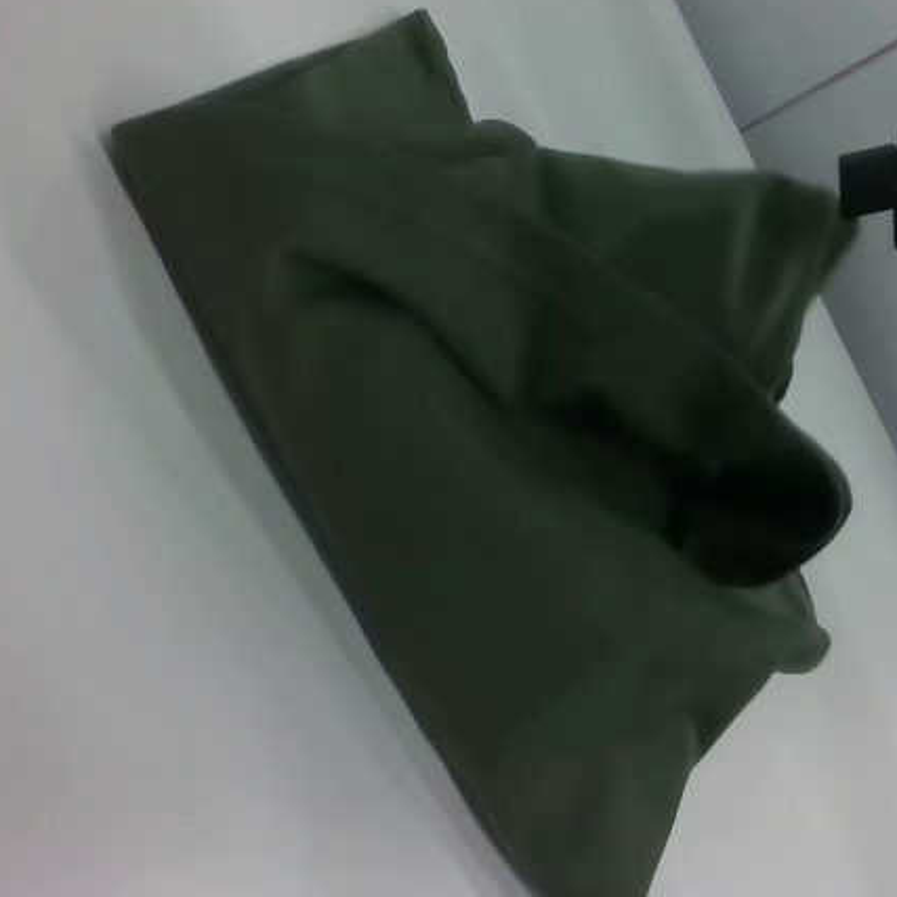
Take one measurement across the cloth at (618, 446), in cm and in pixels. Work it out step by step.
Actual size ≈ 26.9 cm
Endpoints: (384, 29), (756, 692)
Apparent size = √((756 − 384)² + (692 − 29)²) = 760 px
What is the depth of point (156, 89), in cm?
35.5
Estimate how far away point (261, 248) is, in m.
0.331
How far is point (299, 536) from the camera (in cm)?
32.4
